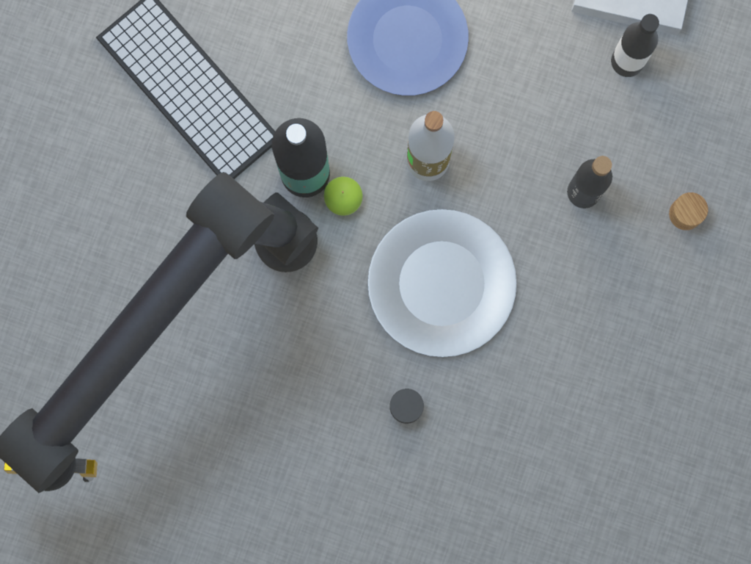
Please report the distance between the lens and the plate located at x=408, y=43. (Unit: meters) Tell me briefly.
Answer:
Depth: 2.76 metres.
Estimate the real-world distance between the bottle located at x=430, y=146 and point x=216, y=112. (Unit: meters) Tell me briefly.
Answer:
Just about 0.44 metres.
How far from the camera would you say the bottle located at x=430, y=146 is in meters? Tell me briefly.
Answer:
2.52 metres, roughly.
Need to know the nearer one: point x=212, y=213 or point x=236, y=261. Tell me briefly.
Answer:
Should be point x=212, y=213.
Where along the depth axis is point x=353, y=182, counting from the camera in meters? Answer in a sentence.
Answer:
Its depth is about 2.68 metres.
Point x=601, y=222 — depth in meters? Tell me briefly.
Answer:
2.72 metres or so.
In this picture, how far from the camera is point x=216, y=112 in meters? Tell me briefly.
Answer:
2.73 metres or so.
